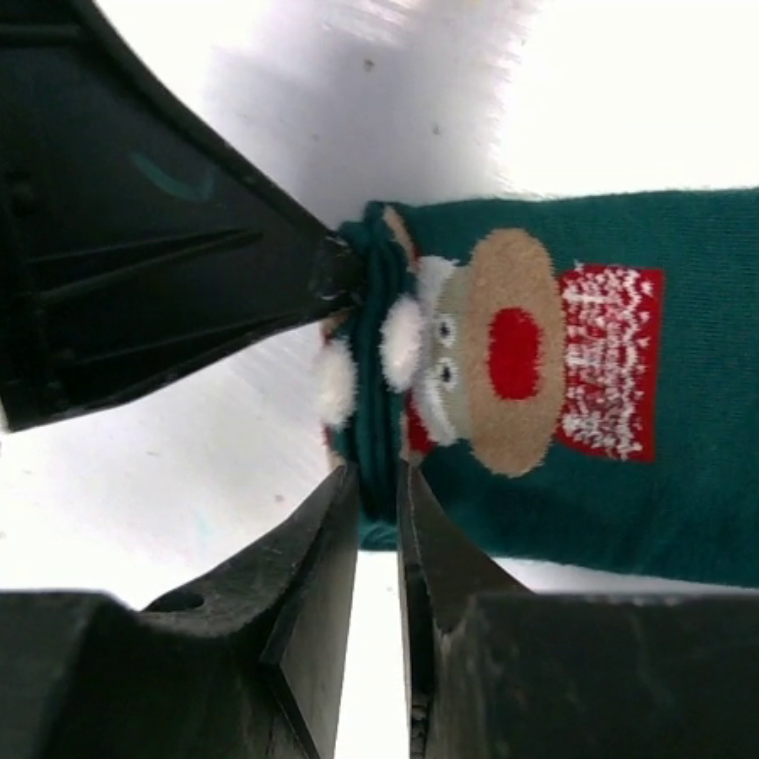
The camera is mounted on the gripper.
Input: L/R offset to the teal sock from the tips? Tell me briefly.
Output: Close to 5.9 cm right.
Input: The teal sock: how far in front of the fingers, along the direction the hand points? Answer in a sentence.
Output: The teal sock is 0.9 cm ahead.
